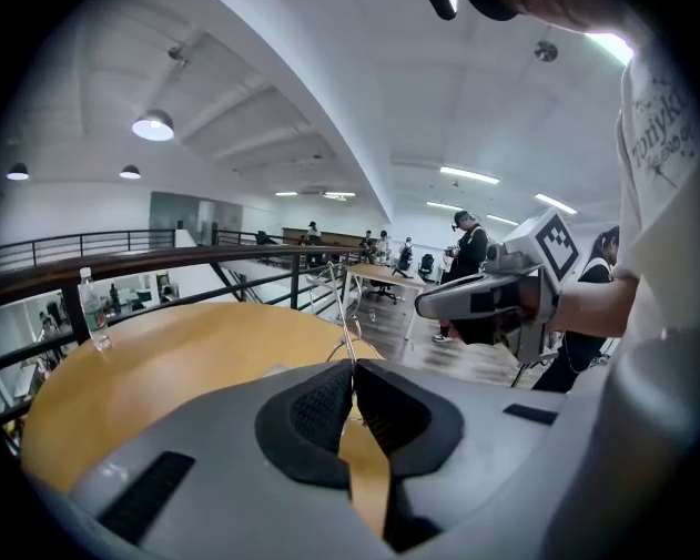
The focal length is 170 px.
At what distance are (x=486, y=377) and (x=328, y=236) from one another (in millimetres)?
5646

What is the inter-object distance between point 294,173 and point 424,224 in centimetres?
480.3

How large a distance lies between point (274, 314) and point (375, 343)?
1.46 meters

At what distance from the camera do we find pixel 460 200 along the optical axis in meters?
4.89

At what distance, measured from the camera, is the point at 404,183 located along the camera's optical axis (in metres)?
4.97

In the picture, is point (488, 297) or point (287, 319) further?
point (287, 319)

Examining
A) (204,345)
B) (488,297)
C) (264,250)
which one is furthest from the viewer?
(264,250)

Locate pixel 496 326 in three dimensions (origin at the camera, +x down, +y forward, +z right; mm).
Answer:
(59, 164, 181)

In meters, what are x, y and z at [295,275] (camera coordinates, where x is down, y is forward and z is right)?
(-0.036, 1.328, -0.443)

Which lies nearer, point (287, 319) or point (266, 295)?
point (287, 319)

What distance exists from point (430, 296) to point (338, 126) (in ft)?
5.99

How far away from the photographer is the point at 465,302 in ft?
0.49

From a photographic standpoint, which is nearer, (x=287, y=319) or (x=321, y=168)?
(x=287, y=319)

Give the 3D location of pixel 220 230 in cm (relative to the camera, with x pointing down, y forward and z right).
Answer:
(-175.0, 492.6, -459.0)

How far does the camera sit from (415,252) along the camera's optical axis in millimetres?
5592

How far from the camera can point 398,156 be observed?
140.43 inches

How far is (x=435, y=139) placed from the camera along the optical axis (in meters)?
2.54

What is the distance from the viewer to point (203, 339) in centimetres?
39.7

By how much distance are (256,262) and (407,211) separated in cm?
522.3

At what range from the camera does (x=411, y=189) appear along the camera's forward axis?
206.21 inches

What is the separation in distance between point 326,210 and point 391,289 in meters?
3.82

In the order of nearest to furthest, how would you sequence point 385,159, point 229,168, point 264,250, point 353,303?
1. point 264,250
2. point 353,303
3. point 385,159
4. point 229,168

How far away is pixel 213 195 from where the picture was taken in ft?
13.84
